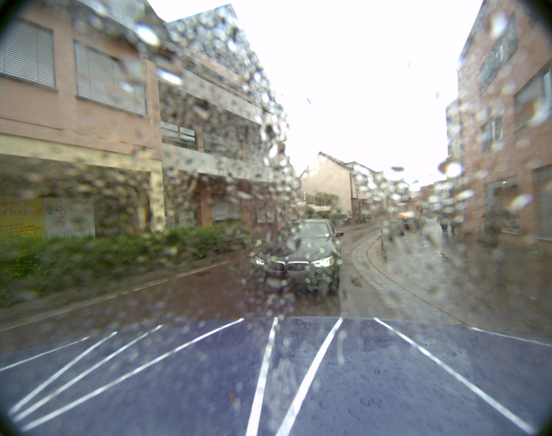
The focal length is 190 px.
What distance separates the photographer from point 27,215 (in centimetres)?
624

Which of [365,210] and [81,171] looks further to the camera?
[365,210]

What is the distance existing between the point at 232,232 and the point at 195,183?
13.1 feet

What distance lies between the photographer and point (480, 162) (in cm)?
1000

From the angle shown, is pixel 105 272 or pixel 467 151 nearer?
pixel 105 272

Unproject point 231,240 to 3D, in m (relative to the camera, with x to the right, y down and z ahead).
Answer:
(-1.83, 0.82, 7.85)

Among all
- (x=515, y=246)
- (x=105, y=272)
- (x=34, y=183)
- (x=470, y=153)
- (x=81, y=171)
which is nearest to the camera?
(x=105, y=272)

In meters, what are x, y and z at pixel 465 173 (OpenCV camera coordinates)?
(11.64, -2.89, 11.99)

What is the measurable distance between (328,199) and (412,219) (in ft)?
38.4

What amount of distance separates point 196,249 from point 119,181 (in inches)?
153

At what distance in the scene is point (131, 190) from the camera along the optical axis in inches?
324

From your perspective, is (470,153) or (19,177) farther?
(470,153)

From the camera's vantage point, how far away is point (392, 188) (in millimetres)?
44861

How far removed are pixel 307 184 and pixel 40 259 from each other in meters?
30.4

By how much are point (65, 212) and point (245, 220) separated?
799 centimetres

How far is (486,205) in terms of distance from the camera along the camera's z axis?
9639 mm

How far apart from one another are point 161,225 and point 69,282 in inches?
114

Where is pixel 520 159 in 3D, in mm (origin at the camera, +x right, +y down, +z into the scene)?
(8696, -2157, 6928)

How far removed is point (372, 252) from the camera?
298 inches

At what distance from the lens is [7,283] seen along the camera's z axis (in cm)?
335

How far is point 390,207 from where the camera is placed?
44.6 m

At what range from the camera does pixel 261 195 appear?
13889 millimetres

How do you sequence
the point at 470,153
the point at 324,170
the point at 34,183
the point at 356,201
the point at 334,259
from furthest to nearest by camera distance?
1. the point at 324,170
2. the point at 356,201
3. the point at 470,153
4. the point at 34,183
5. the point at 334,259
